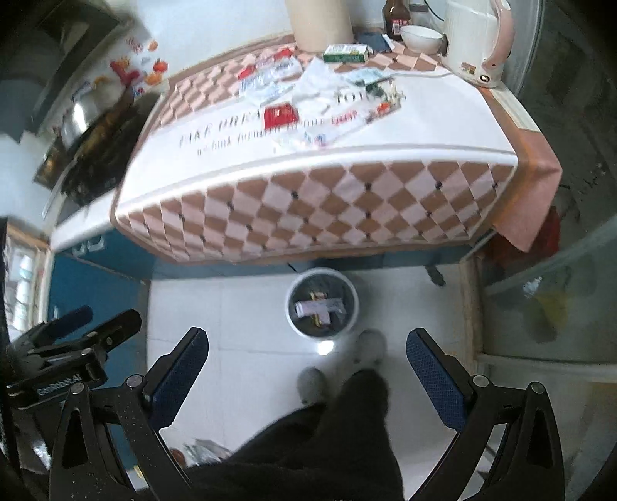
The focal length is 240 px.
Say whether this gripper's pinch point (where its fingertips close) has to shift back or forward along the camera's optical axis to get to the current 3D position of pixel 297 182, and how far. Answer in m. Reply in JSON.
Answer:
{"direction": "forward", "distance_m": 0.235}

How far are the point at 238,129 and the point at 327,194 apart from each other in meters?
0.22

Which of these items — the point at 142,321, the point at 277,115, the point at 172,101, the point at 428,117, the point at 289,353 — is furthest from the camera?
the point at 142,321

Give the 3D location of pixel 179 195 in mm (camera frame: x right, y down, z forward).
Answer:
(-240, -127, 389)

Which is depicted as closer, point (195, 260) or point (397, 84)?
point (397, 84)

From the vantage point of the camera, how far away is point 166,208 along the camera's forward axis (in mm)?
415

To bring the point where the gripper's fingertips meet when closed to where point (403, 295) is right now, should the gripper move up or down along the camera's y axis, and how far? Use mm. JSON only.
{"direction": "down", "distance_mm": 104}

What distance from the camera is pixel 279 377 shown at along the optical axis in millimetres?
1005

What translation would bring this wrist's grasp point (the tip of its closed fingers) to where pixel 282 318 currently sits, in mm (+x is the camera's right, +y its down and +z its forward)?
(-113, 220, 950)

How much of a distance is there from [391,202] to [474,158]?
17.1cm

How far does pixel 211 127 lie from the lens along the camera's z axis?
1.390 ft

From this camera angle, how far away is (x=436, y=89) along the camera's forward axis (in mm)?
324

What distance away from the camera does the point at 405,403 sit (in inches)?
33.22

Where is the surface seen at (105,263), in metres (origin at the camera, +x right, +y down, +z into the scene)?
(-1.000, -0.001, 0.871)

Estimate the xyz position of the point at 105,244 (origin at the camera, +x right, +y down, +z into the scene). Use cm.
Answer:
(-73.3, -6.9, 63.2)

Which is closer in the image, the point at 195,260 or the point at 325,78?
the point at 325,78

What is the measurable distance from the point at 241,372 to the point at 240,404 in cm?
17.6

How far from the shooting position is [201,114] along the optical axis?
0.46m

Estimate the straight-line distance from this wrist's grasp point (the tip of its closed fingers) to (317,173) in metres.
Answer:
0.28

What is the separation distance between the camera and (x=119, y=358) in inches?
37.32

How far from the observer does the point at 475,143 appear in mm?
277

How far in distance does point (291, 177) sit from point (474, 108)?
38.0cm

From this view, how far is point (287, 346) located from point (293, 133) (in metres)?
0.91

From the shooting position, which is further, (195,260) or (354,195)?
(195,260)

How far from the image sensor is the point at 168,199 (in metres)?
0.40

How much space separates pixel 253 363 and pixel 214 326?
291 mm

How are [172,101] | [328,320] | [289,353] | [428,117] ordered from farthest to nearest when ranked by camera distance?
[289,353], [328,320], [172,101], [428,117]
